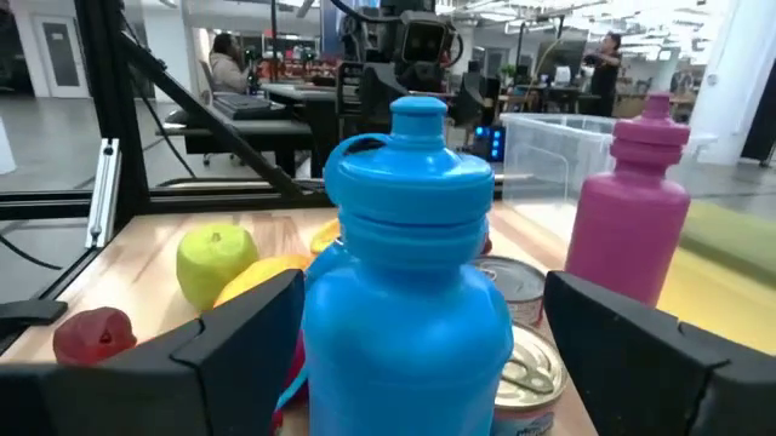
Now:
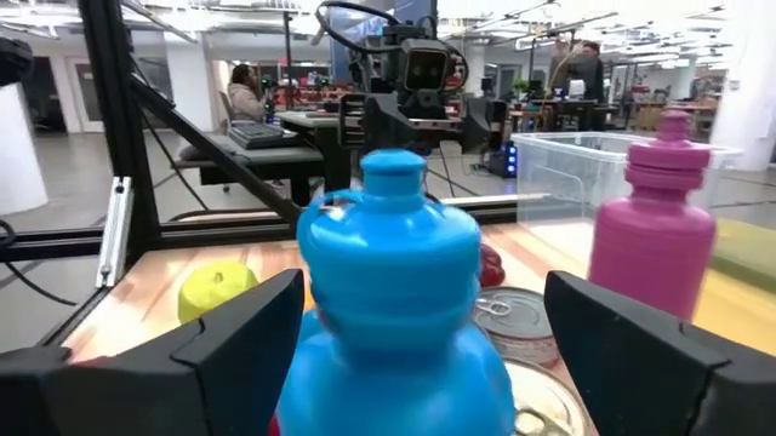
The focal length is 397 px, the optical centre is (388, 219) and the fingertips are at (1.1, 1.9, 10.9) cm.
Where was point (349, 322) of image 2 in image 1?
[374, 244]
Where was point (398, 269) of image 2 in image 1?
[421, 197]
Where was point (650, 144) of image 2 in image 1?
[635, 121]
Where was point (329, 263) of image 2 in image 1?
[359, 190]
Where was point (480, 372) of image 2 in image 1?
[486, 301]
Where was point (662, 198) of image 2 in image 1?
[643, 172]
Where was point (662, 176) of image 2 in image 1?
[645, 151]
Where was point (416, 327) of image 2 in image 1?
[434, 251]
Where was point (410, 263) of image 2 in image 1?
[432, 192]
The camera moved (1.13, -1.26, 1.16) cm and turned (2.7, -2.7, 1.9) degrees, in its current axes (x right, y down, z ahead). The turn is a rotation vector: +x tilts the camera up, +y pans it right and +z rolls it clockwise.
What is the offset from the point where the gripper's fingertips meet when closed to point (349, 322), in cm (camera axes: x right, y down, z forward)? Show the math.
Match in image 1: (374, 244)
Lens distortion: small
Without the rotation = (374, 244) rotated by (-2.7, 2.7, -1.9) degrees = (394, 263)
Disparity in y = 263 − 322 = -59 px
Pixels from centre = 263 − 219 = 44 px
Depth = (focal length × move down − pixels from centre × move ahead) / disparity = (397 × (-1.26) − 44 × 1.16) / (-59) = (-500.22 − 51.04) / (-59) = -551.26 / (-59) = 9.3 cm
Right of the camera = (x − centre x) × depth / focal length = (349 − 388) × 9.3 / 397 = -0.9 cm
Down from the camera = (y − centre y) × depth / focal length = (322 − 219) × 9.3 / 397 = 2.4 cm
From the fingertips = (right, down, depth) − fingertips = (-0.9, 2.4, 9.3) − (1.1, 1.9, 10.9) = (-2.0, 0.5, -1.6) cm
If I closed now, would that point be between the fingertips? yes
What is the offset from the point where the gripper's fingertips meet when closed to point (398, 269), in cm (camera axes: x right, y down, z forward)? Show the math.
Match in image 1: (421, 197)
Lens distortion: small
Without the rotation = (421, 197) rotated by (-2.7, 2.7, -1.9) degrees = (439, 214)
Disparity in y = 214 − 269 = -55 px
Pixels from centre = 214 − 219 = -5 px
Depth = (focal length × move down − pixels from centre × move ahead) / disparity = (397 × (-1.26) − (-5) × 1.16) / (-55) = (-500.22 − (-5.8)) / (-55) = -494.42 / (-55) = 9.0 cm
Right of the camera = (x − centre x) × depth / focal length = (398 − 388) × 9.0 / 397 = 0.2 cm
Down from the camera = (y − centre y) × depth / focal length = (269 − 219) × 9.0 / 397 = 1.1 cm
From the fingertips = (right, down, depth) − fingertips = (0.2, 1.1, 9.0) − (1.1, 1.9, 10.9) = (-0.9, -0.8, -1.9) cm
If I closed now, would that point be between the fingertips? maybe
